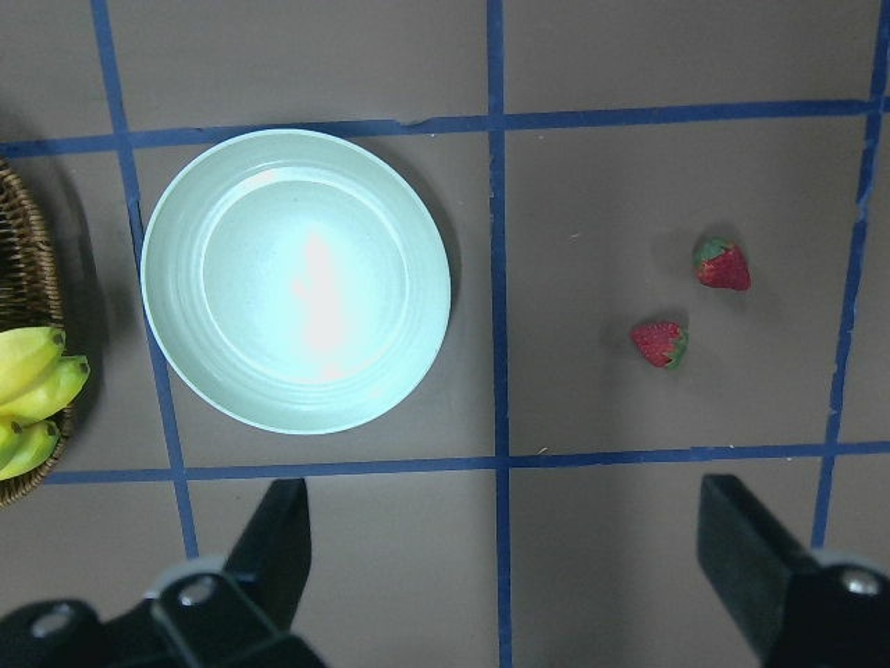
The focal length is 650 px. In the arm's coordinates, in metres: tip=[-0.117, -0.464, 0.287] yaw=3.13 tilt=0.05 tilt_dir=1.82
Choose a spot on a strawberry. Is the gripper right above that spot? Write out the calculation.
Strawberry: at (721, 267)
Going straight down, the gripper lands at: (476, 279)
Offset right in the image ≈ 0.153 m
Offset up in the image ≈ 0.010 m
Image right, in the arm's axes = (cos(yaw), sin(yaw)) = (cos(3.13), sin(3.13)) = (-1.000, 0.012)
Image up, in the arm's axes = (-sin(yaw), cos(yaw)) = (-0.012, -1.000)
Move = offset right · image right + offset up · image up = 0.153 · (-1.000, 0.012) + 0.010 · (-0.012, -1.000) = (-0.153, -0.008) m
Goal = tip + move = (-0.117, -0.464) + (-0.153, -0.008) = (-0.270, -0.472) m
Distance to move = √((-0.153)² + (-0.008)²) = 0.153 m
Lined up (within 0.02 m)? 0.153 ≥ 0.02, so no
